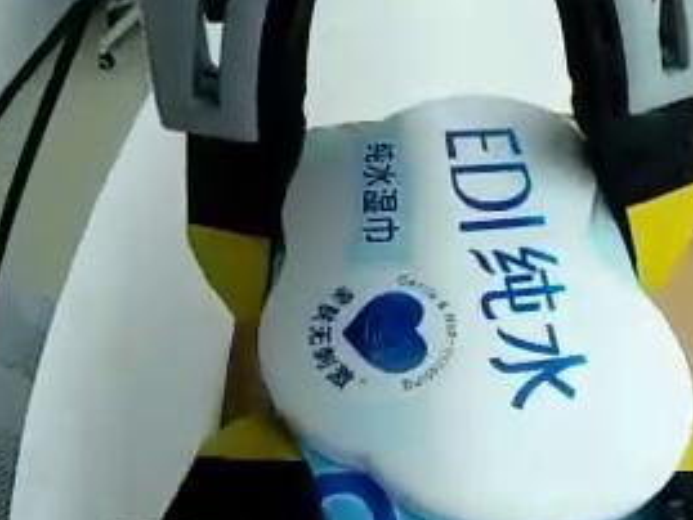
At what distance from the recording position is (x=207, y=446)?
92 mm

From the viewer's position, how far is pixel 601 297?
0.285 feet

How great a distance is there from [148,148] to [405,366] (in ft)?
1.123

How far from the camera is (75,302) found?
0.301 metres

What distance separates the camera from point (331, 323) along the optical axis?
0.093 m

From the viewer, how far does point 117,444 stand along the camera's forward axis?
253 millimetres

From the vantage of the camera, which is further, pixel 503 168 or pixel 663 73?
pixel 503 168

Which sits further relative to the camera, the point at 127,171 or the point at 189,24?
the point at 127,171

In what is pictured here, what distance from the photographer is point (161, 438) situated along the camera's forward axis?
0.256m

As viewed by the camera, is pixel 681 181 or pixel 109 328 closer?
pixel 681 181

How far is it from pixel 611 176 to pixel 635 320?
0.105 feet

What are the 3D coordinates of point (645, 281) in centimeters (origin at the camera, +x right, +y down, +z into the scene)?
(7.1, 0.7, 11.7)

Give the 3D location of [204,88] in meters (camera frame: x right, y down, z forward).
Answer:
(-0.029, -0.032, 0.102)

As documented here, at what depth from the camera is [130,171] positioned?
1.190 feet

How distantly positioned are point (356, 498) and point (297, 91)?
76 mm

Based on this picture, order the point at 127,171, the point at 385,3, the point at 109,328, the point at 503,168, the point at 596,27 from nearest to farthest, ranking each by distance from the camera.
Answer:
the point at 596,27 < the point at 503,168 < the point at 109,328 < the point at 127,171 < the point at 385,3

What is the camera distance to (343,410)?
8.4 cm

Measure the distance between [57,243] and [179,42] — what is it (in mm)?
1497

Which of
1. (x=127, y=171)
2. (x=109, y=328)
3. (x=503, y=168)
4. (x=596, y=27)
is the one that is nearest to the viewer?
(x=596, y=27)

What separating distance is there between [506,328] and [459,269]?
0.046ft

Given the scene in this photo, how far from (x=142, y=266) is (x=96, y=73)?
176.1cm

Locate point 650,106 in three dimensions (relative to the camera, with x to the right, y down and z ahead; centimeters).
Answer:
(5.7, -2.8, 8.8)

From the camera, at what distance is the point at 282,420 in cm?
9.8
